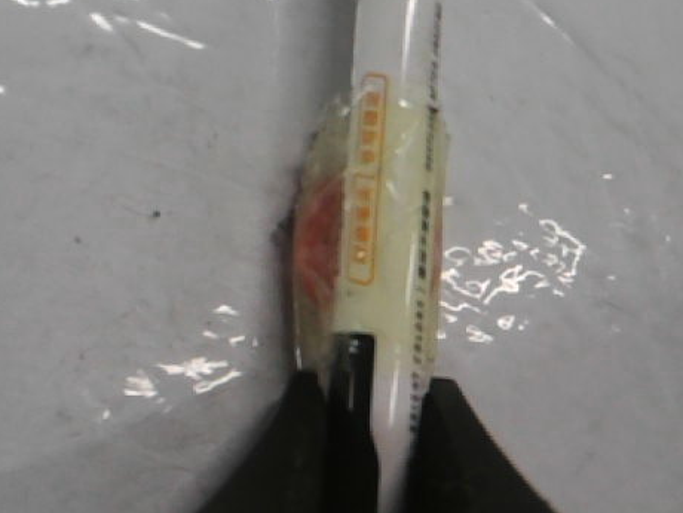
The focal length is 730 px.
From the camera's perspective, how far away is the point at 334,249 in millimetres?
109

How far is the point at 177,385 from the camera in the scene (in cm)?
12.0

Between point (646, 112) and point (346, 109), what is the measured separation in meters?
0.092

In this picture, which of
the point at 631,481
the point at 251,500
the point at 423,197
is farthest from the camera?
the point at 631,481

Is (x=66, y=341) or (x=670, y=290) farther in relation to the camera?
(x=670, y=290)

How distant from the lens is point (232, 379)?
12.3 centimetres

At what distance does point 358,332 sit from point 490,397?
0.052 metres

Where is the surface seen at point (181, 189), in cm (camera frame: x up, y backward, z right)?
(1.1, -12.2, -2.6)

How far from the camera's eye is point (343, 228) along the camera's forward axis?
10.7cm

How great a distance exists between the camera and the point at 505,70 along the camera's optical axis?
0.501 ft

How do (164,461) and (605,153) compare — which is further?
(605,153)

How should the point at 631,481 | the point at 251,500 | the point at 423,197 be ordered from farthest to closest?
the point at 631,481
the point at 423,197
the point at 251,500

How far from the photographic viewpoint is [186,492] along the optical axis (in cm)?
11.9

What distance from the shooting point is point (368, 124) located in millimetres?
106

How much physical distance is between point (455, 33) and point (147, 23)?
62 millimetres

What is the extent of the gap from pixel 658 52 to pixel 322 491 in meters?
0.136

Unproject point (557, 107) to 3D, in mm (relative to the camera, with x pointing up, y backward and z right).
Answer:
(33, -158, 48)

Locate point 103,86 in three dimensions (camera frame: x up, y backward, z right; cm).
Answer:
(2.7, -11.8, -3.8)

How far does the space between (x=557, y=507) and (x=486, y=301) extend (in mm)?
44

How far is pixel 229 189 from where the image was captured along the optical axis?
0.126 metres

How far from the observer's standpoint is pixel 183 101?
12.3cm
